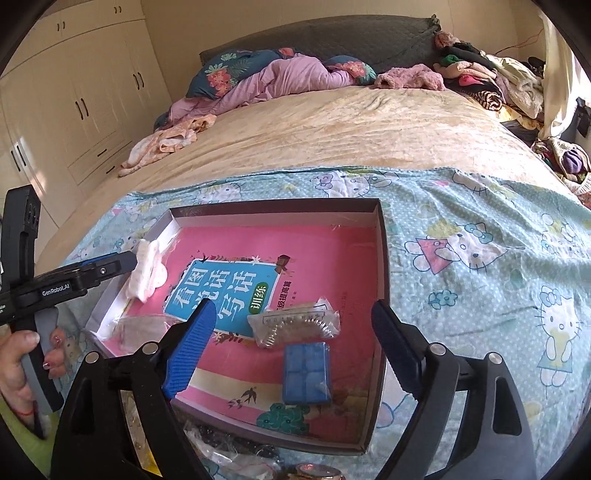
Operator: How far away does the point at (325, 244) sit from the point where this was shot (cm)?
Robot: The point at (325, 244) sits about 24.2 centimetres away.
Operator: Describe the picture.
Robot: A gripper's dark jaws with blue pads are in front of a pink-lined box holding small items, set on a patterned cloth on a bed, with another hand-held device at the left.
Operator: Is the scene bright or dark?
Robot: Bright
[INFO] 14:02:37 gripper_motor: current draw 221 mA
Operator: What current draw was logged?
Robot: The logged current draw was 221 mA.
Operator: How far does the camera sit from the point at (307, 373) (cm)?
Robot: 12.7 centimetres or so.
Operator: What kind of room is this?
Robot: It is a bedroom with a large bed and pale wardrobes.
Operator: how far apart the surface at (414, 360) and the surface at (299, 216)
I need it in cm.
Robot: They're about 21.6 centimetres apart.
